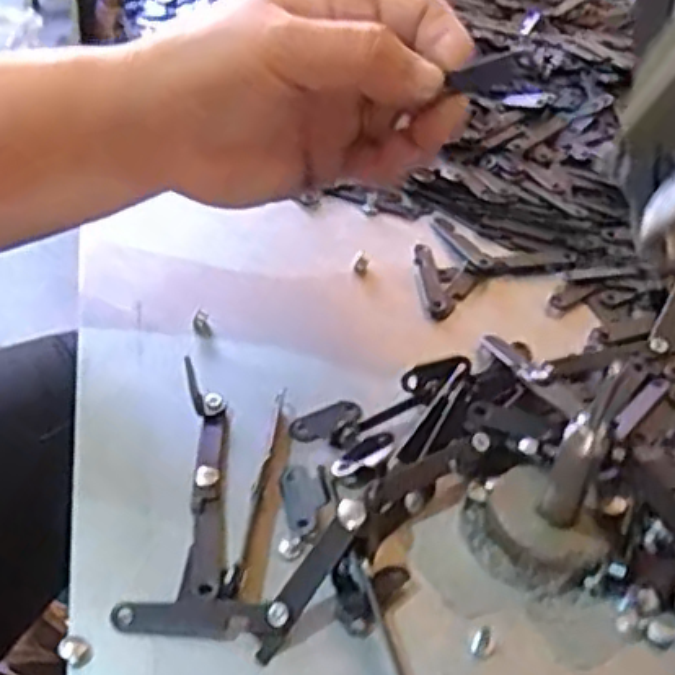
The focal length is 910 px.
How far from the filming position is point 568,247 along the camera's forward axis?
1.421ft

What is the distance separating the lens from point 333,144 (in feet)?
1.158

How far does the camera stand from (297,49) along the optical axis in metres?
0.304

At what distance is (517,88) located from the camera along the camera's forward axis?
53.9 centimetres

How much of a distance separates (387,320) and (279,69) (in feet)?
0.396

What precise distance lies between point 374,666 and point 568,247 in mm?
239

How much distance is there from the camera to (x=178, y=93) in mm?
312

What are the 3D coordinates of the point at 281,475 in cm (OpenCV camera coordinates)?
(-1.9, 4.7, 30.7)

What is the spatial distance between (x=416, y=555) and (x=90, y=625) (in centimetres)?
10.4

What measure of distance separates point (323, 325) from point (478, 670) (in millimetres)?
165

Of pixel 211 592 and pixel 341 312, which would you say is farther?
pixel 341 312

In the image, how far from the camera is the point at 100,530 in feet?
0.926

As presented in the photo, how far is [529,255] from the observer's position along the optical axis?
42.8cm

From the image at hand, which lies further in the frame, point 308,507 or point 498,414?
point 498,414

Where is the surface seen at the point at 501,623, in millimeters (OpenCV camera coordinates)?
(49, 85, 272)

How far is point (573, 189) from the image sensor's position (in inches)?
18.18

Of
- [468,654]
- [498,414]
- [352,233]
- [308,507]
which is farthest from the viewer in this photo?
[352,233]

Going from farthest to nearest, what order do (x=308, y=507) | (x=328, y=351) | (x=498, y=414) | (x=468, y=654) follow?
(x=328, y=351) > (x=498, y=414) > (x=308, y=507) > (x=468, y=654)

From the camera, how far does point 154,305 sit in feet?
1.247

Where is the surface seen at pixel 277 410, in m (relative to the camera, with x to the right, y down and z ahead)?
(-0.022, 0.027, 0.333)

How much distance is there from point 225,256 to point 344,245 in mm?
57
